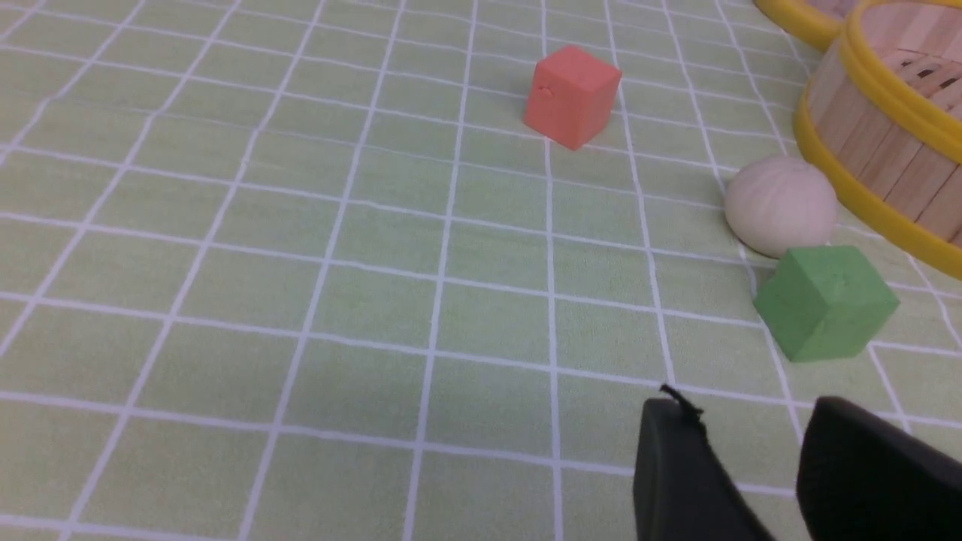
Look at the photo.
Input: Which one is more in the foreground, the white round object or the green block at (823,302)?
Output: the green block
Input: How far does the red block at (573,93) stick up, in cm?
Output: around 3.7 centimetres
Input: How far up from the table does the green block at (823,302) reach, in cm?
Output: around 3.4 centimetres
